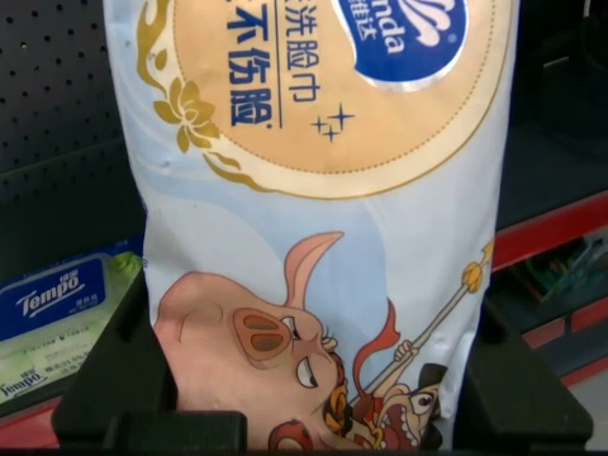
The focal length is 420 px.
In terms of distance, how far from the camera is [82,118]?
484 mm

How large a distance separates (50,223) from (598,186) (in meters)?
0.633

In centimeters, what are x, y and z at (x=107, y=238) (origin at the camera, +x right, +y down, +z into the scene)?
(-22.5, 1.2, 45.9)

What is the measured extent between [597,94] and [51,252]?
0.740m

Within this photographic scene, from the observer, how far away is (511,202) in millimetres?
484

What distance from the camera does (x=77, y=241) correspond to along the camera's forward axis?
457 mm

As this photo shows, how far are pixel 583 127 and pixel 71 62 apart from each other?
628mm

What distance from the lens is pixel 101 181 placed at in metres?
0.527

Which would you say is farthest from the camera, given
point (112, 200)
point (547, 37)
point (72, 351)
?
point (547, 37)

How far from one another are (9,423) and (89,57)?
37.3cm

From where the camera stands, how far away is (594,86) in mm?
634

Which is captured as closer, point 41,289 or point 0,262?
point 41,289

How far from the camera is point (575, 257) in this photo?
76.5 cm

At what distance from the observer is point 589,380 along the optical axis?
1351 mm

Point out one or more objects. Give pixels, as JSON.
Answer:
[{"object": "tall pig-print pack", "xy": [316, 228]}]

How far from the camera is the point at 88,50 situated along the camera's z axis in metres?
0.439

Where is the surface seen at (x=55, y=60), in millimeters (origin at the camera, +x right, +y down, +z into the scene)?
(-270, -183, 432)

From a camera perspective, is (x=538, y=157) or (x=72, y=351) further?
(x=538, y=157)
